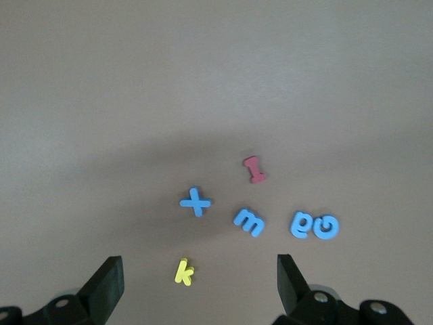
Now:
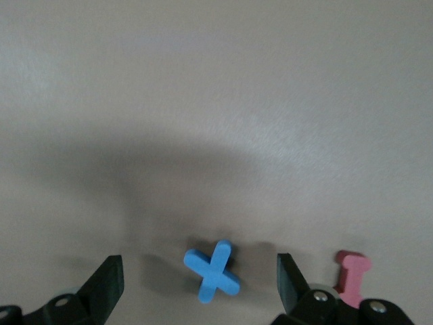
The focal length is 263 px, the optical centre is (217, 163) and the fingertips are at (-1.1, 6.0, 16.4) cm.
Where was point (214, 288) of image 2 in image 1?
[199, 208]
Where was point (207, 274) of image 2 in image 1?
[194, 204]
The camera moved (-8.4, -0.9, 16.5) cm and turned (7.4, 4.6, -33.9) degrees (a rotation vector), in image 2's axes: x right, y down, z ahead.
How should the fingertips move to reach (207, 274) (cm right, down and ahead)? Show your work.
Match in image 1: (194, 204)
Lens distortion: small
With the camera's turn undone = (194, 204) rotated by (-7.4, -4.6, 33.9) degrees = (143, 211)
Shift in x = 143 - 207 = -64 px
Pixels from centre = 143 - 217 = -74 px
Depth = (focal length * move right - pixels from centre * move ahead) / shift = (263 * (-8.4) - (-74) * 16.5) / (-64) = (-2209.2 - (-1221)) / (-64) = -988.2 / (-64) = 15.4 cm
Right of the camera = (x - centre x) * depth / focal length = (207 - 217) * 15.4 / 263 = -0.6 cm
Down from the camera = (y - centre y) * depth / focal length = (274 - 163) * 15.4 / 263 = 6.5 cm
From the fingertips = (right, down, depth) - fingertips = (-0.6, 6.5, 15.4) - (-1.1, 6.0, 16.4) = (0.5, 0.5, -1.0) cm
If I closed now, would that point be between the fingertips? yes
